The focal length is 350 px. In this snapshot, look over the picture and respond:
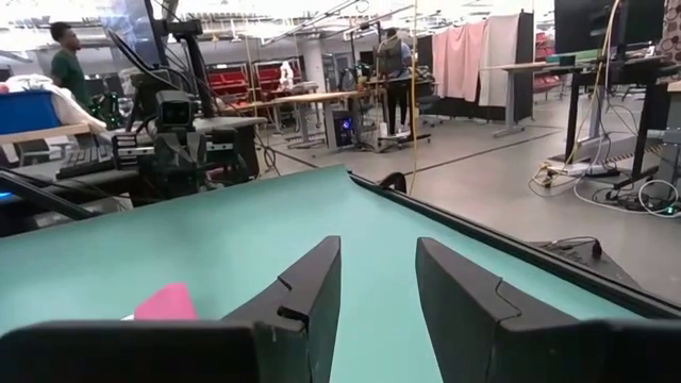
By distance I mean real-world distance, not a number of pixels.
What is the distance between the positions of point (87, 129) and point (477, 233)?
224.5cm

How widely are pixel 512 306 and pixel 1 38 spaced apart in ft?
17.15

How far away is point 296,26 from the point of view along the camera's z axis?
4705 mm

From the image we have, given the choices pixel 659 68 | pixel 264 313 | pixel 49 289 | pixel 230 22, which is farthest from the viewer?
pixel 230 22

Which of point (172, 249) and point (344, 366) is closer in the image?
point (344, 366)

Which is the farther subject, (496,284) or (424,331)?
(424,331)

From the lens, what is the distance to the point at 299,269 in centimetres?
7.9

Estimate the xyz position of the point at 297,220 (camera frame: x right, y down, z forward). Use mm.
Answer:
(-77, 46, 589)

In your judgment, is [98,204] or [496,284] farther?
[98,204]

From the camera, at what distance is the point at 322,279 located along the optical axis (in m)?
0.07

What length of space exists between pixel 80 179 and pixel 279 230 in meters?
0.78

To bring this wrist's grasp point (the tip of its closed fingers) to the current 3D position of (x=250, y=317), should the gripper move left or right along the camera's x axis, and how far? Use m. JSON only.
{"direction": "left", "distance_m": 0.026}

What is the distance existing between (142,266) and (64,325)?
52.2 cm

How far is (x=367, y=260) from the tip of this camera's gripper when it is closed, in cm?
35.2

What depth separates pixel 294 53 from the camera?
192.62 inches

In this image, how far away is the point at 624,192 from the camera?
239.9 centimetres

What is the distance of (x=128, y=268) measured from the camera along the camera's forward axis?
0.48 m

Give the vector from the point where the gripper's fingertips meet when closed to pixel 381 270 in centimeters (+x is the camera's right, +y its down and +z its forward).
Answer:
(3.8, 7.8, 32.0)

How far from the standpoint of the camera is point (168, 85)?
568 millimetres

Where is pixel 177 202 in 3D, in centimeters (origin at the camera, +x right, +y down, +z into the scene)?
(-34.8, 1.9, 72.1)

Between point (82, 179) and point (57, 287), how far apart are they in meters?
0.67

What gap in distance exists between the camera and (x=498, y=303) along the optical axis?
63 mm

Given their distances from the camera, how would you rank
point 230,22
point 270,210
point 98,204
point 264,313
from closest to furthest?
point 264,313, point 270,210, point 98,204, point 230,22

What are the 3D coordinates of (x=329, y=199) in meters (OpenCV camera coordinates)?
(-0.025, 0.011, 0.678)

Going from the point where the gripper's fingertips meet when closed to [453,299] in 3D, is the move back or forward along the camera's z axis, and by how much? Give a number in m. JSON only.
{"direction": "back", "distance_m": 0.034}

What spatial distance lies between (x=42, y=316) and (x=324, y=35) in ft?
16.62

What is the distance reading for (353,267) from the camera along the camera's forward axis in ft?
1.44
